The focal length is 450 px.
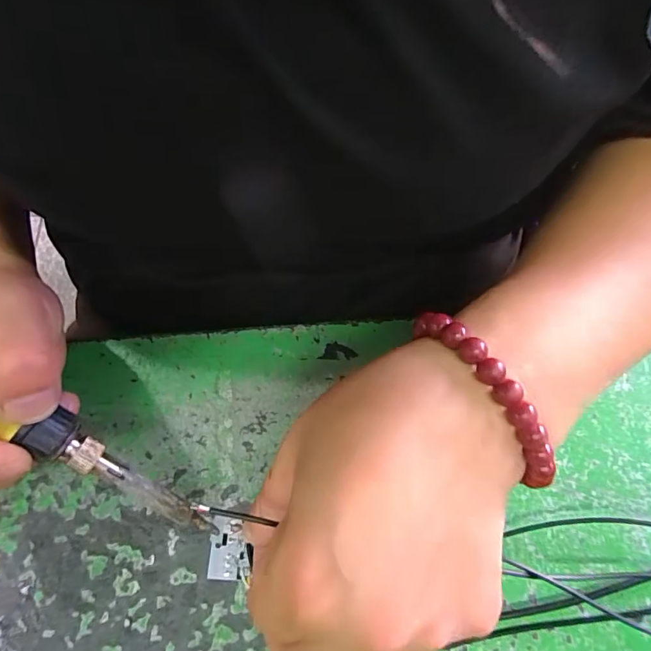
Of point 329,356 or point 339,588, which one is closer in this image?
point 339,588

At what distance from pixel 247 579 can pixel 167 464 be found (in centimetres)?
6.1

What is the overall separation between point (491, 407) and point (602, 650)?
12.7 cm

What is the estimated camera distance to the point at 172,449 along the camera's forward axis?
205mm

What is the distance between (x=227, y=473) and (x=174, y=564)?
41 millimetres

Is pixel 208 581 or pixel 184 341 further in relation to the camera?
pixel 184 341

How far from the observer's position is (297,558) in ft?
0.396

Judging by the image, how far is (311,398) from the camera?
0.719ft

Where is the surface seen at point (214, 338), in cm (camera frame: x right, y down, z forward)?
(-5.8, 0.7, 23.1)

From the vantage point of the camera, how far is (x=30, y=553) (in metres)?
0.183

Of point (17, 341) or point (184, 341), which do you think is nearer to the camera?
point (17, 341)

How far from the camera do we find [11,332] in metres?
0.137

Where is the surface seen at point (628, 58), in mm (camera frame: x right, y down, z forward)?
(91, -80, 140)

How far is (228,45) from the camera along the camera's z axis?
4.79 inches

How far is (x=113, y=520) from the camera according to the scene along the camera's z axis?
0.627 ft

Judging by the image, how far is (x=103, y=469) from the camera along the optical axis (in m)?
0.160

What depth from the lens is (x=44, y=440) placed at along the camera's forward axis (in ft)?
0.484

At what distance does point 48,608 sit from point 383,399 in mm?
163

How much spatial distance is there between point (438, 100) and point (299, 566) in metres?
0.136

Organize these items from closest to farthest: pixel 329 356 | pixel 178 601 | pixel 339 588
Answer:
pixel 339 588
pixel 178 601
pixel 329 356

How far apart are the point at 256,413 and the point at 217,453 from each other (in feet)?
0.084

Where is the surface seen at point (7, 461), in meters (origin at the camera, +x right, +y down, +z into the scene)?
(-0.102, 0.044, 0.141)

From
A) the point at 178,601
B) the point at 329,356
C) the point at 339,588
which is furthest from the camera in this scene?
the point at 329,356
